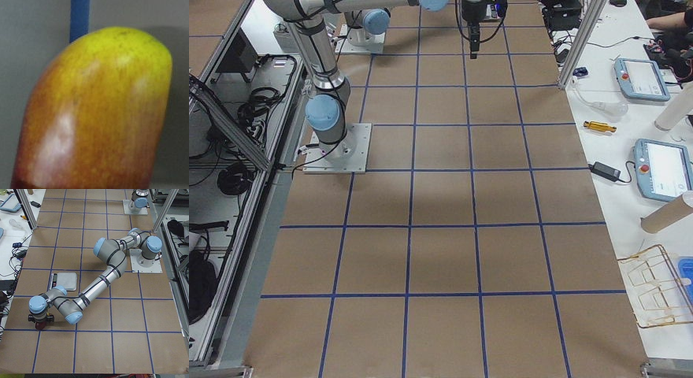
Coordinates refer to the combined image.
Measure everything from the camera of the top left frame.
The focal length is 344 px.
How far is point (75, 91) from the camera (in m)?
0.132
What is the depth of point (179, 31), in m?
0.168
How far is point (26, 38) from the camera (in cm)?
18.4
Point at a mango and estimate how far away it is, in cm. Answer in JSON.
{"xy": [93, 144], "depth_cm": 13.2}
